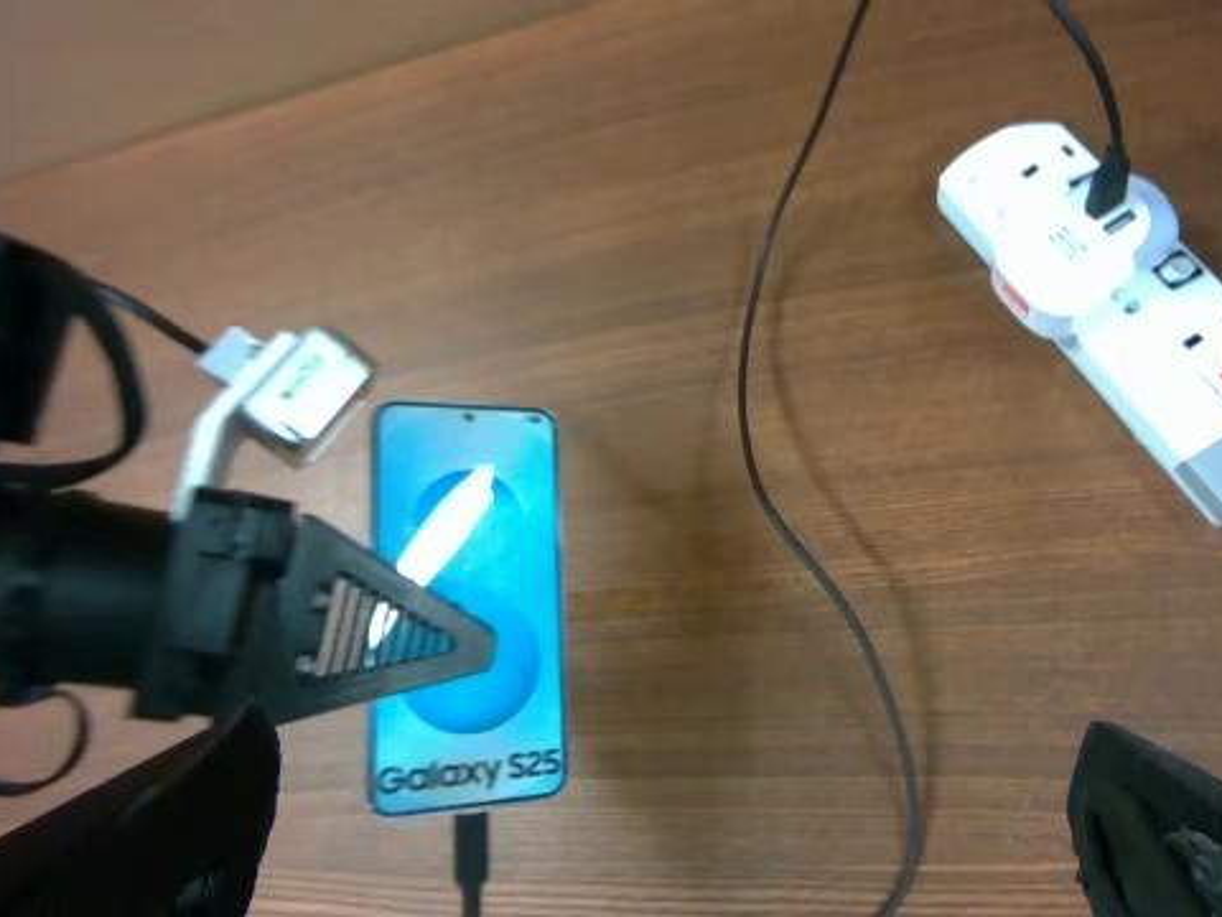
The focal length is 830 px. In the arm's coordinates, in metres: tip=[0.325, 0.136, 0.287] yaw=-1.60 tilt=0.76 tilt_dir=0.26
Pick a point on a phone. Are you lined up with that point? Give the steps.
Phone: at (469, 734)
Where the gripper would land if it went straight down: (851, 723)
Offset right in the picture ≈ -0.119 m
Offset up in the picture ≈ -0.003 m
Picture right, in the arm's axes = (cos(yaw), sin(yaw)) = (cos(-1.60), sin(-1.60)) = (-0.029, -1.000)
Picture up, in the arm's axes = (-sin(yaw), cos(yaw)) = (1.000, -0.029)
Move = offset right × picture right + offset up × picture up = -0.119 × (-0.029, -1.000) + (-0.003) × (1.000, -0.029) = (0.000, 0.119) m
Target = tip + move = (0.325, 0.136) + (0.000, 0.119) = (0.325, 0.255) m
Length of the move = √(0.000² + 0.119²) = 0.119 m
Lined up (within 0.02 m)? 0.119 ≥ 0.02, so no
